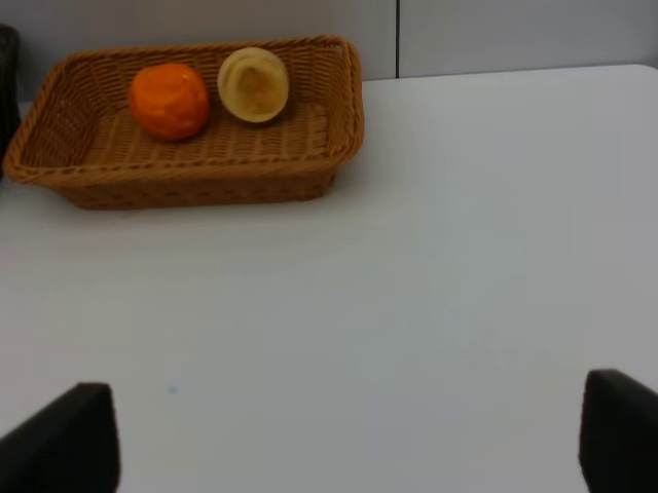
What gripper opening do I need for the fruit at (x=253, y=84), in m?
I'd estimate 0.064 metres.
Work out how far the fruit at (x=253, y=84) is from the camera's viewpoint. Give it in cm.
The depth is 56.2 centimetres.
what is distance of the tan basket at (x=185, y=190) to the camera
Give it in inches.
The tan basket at (x=185, y=190) sits about 20.1 inches away.
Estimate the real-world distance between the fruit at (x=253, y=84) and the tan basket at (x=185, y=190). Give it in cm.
The distance is about 12.4 centimetres.
